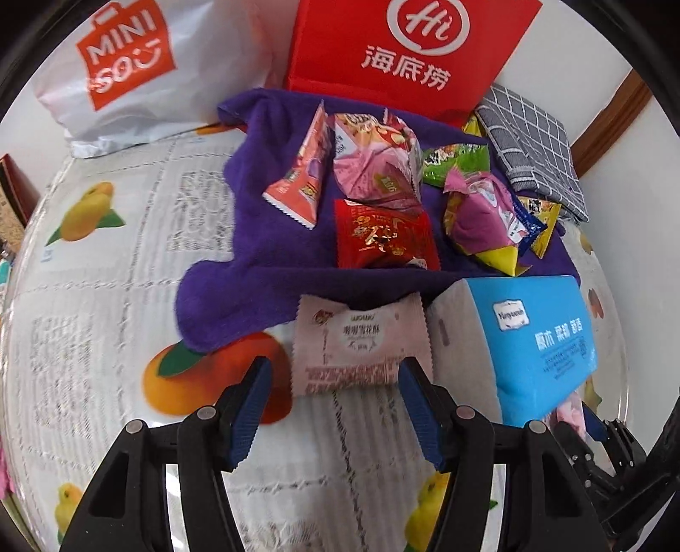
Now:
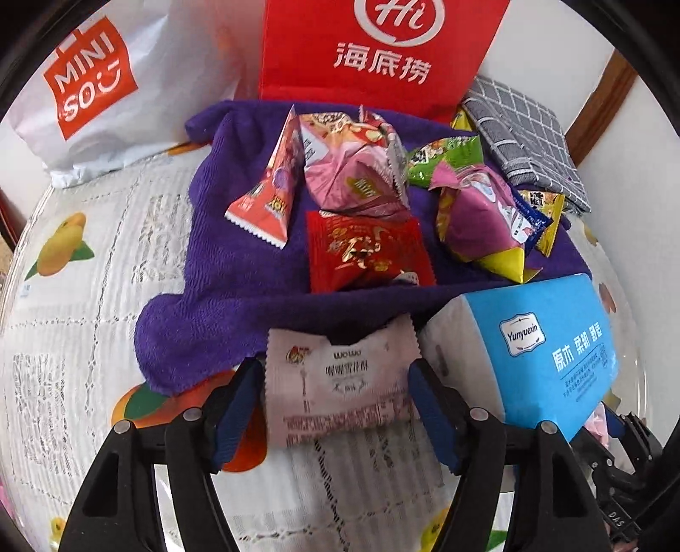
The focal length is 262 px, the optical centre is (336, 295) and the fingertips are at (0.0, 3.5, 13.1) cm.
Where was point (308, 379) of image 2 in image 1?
[329, 337]
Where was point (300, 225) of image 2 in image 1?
[327, 210]
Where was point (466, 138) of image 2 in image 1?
[476, 146]
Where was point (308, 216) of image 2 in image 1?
[335, 203]
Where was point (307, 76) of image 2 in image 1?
[335, 73]
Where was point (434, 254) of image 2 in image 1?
[441, 245]
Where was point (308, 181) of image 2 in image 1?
[336, 172]
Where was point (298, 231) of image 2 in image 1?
[326, 215]
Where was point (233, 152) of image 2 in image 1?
[266, 138]
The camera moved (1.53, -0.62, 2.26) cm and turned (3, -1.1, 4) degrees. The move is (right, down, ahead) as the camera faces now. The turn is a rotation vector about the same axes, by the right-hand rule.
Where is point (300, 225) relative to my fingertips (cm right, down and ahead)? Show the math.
Same point in image 1: (327, 210)
Lens distortion: small
With the camera's turn undone = (327, 210) rotated by (-3, 1.1, -4) degrees = (327, 226)
Parallax in x = 327 - 300 = 27 px
Pixels from centre = 327 - 336 = -9 px
Depth = (focal length * move right - pixels from centre * move ahead) / parallax = (262 * 1.53 - (-9) * 2.26) / 27 = (400.86 - (-20.34)) / 27 = 421.2 / 27 = 15.6 cm
Right of the camera = (x - centre x) * depth / focal length = (300 - 336) * 15.6 / 262 = -2.1 cm
Down from the camera = (y - centre y) * depth / focal length = (225 - 295) * 15.6 / 262 = -4.2 cm
From the fingertips = (right, down, depth) - fingertips = (-2.1, -4.2, 15.6) - (0.0, 3.5, 13.1) = (-2.1, -7.7, 2.5) cm
Between the fingers? no
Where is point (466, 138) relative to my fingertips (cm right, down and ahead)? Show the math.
Same point in image 1: (476, 146)
Lens distortion: too large to triangulate
Depth: about 16.0 cm
Right of the camera: about 10.3 cm
Down from the camera: about -12.4 cm
From the fingertips = (right, down, depth) - fingertips = (10.3, -12.4, 16.0) - (0.0, 3.5, 13.1) = (10.3, -15.9, 2.9) cm
Between the fingers? no
